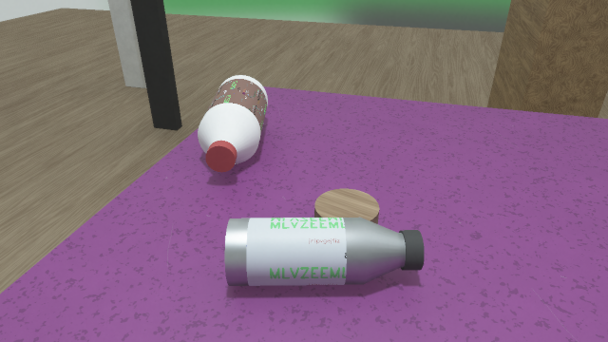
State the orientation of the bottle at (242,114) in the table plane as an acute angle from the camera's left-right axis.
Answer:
Approx. 90°
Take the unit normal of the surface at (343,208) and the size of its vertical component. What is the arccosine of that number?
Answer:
Approx. 0°
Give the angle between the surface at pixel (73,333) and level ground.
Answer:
Approx. 0°
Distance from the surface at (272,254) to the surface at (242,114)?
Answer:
Approx. 21 cm
